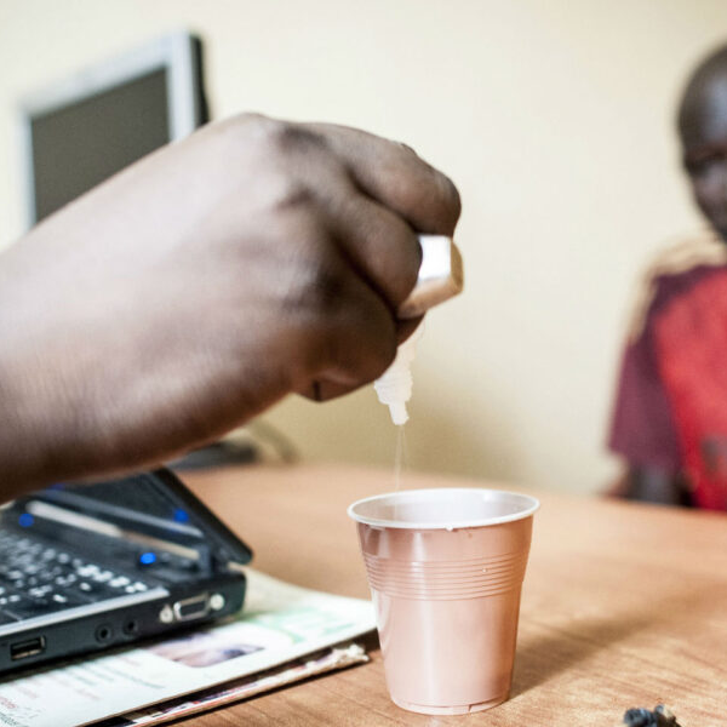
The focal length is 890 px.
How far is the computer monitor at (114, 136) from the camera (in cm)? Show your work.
Opposite edges: (27, 167), (205, 61)
Physical size ≈ 21.4 cm
Size in pixels = √((205 − 27)² + (167 − 61)²) = 207 px
Depth = focal length × physical size ÷ size in pixels = 890 × 21.4 ÷ 207 = 92.0 cm
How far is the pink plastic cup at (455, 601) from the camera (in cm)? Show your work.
Opposite edges: (442, 487), (442, 715)
Physical size ≈ 11.9 cm
Size in pixels = 715 − 487 = 228 px
Depth = focal length × physical size ÷ size in pixels = 890 × 11.9 ÷ 228 = 46.5 cm
